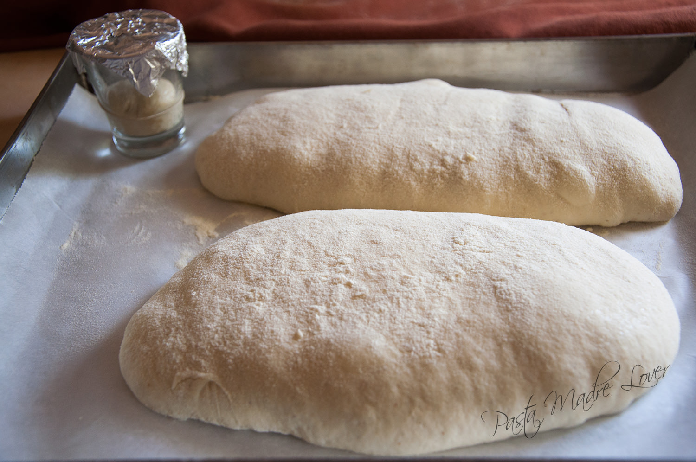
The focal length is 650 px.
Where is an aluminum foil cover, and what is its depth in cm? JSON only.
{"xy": [132, 45], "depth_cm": 43.0}
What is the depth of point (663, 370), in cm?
31.9
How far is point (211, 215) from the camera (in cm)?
43.3
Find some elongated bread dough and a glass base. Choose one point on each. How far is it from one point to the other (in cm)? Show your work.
Elongated bread dough: pixel (399, 330), depth ≈ 31.3 cm
Glass base: pixel (150, 143), depth ≈ 47.1 cm
Difference in the image plane ≈ 20.4 cm
Depth difference = 47.1 − 31.3 = 15.8 cm
Straight-line distance = √(difference in the image plane² + depth difference²) = √(20.4² + 15.8²) = 25.8 cm
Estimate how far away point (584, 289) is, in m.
0.322
